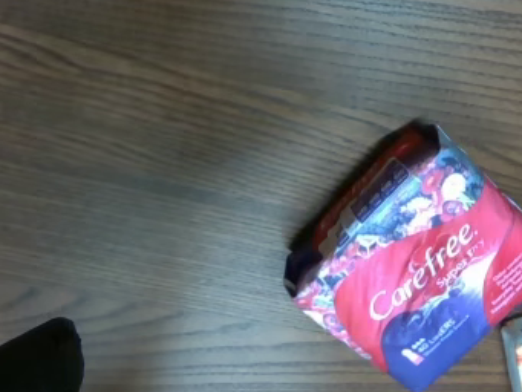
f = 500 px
Tell me if the packet at pixel (424, 254) is further right than the fingers.
Yes
What distance along the pointing axis separates the jaws from the packet at pixel (424, 254) in cm?
Approximately 15.7 cm
